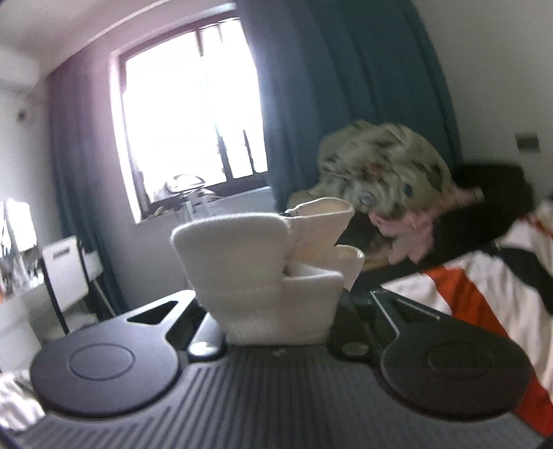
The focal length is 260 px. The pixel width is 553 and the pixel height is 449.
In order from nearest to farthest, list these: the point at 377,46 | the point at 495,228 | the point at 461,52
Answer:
the point at 495,228, the point at 461,52, the point at 377,46

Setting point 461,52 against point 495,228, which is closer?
point 495,228

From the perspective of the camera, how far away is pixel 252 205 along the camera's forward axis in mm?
1677

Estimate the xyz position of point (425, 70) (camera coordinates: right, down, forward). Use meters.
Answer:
(1.009, -1.016, 1.378)

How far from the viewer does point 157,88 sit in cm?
169.0

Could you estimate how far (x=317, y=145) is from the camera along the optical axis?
5.006 feet

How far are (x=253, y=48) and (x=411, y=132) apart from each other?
3.668 ft

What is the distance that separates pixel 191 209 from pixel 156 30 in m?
1.551

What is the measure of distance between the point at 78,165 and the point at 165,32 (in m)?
1.305

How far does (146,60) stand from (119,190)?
1.120 metres

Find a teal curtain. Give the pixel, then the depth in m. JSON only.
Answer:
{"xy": [346, 86], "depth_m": 1.485}

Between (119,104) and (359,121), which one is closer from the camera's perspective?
(359,121)

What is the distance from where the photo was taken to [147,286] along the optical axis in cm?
172.9

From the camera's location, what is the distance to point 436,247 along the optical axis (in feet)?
3.148

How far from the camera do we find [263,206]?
166.6 cm

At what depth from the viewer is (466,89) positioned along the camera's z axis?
119.6 centimetres

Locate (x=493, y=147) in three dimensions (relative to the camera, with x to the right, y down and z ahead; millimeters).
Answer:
(1307, -417, 1139)

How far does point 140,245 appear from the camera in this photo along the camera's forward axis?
5.632ft

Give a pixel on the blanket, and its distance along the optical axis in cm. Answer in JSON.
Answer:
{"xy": [484, 287], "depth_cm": 40.1}
